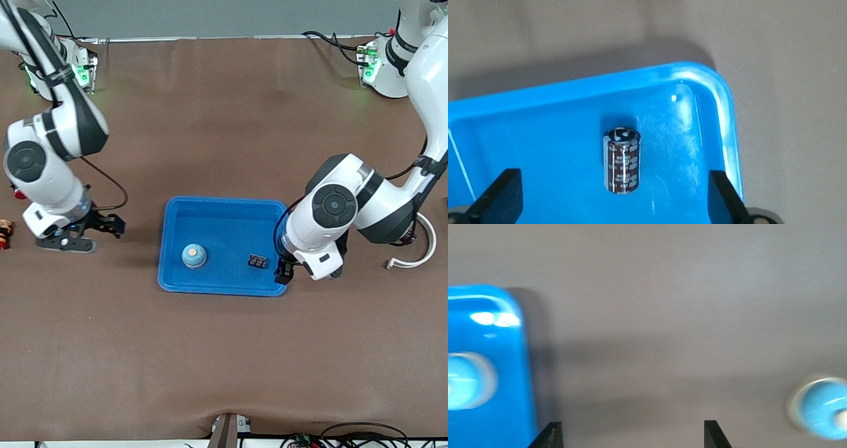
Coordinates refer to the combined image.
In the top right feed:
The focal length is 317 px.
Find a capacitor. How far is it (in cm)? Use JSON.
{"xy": [623, 158], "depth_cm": 24.7}
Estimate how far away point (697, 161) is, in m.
0.276
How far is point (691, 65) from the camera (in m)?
0.221
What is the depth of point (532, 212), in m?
0.295
